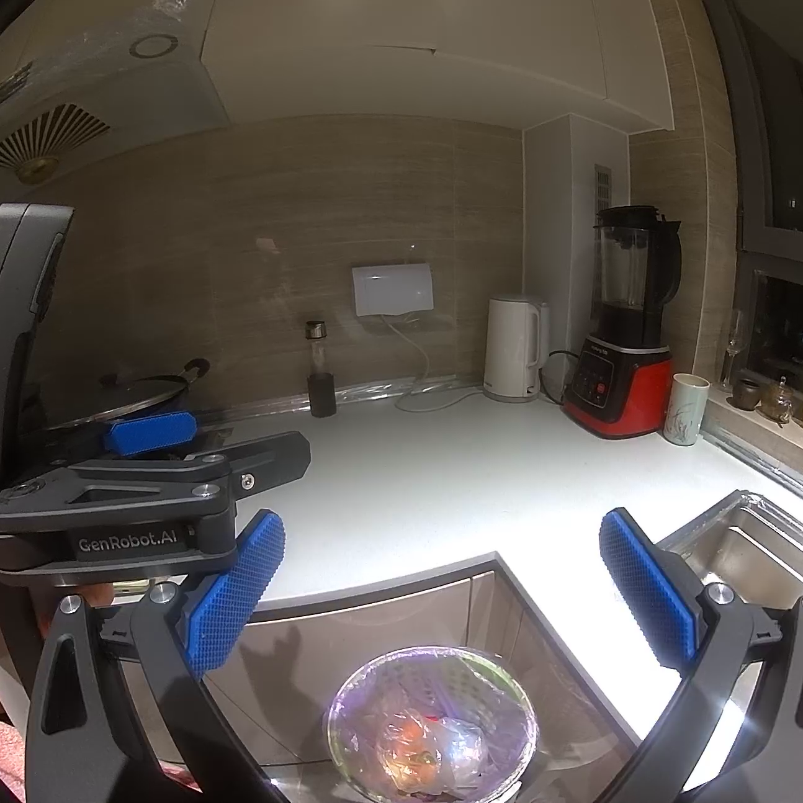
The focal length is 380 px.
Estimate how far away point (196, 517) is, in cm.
7.7
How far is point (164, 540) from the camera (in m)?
0.075
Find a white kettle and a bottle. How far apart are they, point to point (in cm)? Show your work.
White kettle: pixel (519, 319), depth ≈ 85.7 cm
Bottle: pixel (319, 381), depth ≈ 84.3 cm
Offset in the image plane ≈ 48.2 cm
Depth offset = 85.7 − 84.3 = 1.4 cm
Straight-line distance = √(offset in the image plane² + depth offset²) = √(48.2² + 1.4²) = 48.2 cm
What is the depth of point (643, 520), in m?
0.505
